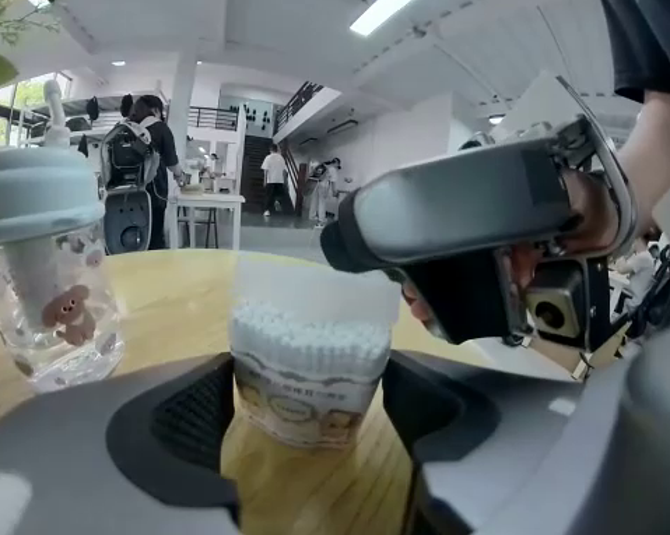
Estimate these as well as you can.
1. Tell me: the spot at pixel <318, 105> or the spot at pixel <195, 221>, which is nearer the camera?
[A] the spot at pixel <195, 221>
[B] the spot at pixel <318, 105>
A
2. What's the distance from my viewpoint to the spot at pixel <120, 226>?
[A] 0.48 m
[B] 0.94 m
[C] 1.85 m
B
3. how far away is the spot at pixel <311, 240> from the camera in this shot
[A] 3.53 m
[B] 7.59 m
A
